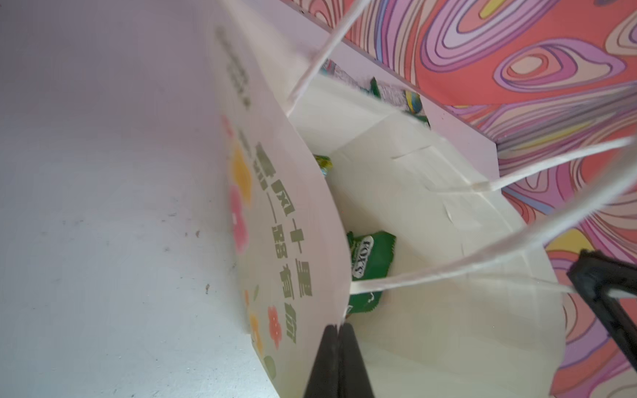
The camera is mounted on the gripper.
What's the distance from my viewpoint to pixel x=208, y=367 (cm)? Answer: 28.9
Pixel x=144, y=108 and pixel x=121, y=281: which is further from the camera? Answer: pixel x=144, y=108
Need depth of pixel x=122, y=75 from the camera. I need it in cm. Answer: 30.8
